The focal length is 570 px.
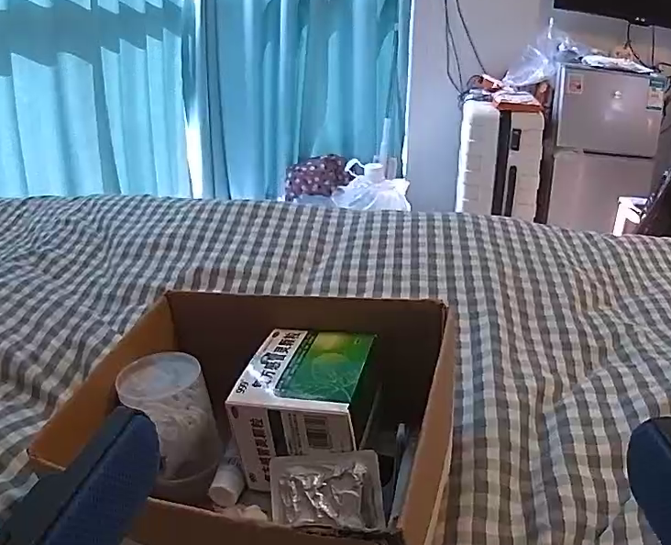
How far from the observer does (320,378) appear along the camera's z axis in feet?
1.139

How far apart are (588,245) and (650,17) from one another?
177.6 cm

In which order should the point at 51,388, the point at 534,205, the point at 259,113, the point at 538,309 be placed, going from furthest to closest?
the point at 259,113
the point at 534,205
the point at 538,309
the point at 51,388

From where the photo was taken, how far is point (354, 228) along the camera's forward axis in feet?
2.301

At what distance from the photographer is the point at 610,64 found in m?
1.717

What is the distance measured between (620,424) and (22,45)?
149.2 cm

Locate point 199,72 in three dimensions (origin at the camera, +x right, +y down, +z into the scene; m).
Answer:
(-0.603, -0.852, 2.300)

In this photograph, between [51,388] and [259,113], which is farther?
[259,113]

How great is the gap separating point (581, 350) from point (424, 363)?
0.195 m

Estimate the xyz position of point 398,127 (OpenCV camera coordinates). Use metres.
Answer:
(0.262, -0.618, 2.346)

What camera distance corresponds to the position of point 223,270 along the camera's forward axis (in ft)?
2.068

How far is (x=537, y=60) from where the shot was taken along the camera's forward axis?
1.915 m

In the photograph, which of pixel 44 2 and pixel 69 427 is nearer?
pixel 69 427

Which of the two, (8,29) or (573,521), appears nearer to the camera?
(573,521)

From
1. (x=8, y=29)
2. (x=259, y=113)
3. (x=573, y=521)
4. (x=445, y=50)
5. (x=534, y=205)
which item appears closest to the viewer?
(x=573, y=521)

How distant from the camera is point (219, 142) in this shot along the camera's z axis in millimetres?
2483

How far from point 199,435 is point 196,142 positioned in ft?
7.389

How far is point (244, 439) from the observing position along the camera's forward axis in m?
0.341

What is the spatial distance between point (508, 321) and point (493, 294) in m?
0.051

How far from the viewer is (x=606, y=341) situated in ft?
1.656

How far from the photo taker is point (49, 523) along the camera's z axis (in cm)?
7.1

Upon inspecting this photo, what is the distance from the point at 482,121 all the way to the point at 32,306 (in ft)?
5.345

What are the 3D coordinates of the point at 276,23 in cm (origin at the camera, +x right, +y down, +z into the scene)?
(-27.2, -106.2, 226.3)
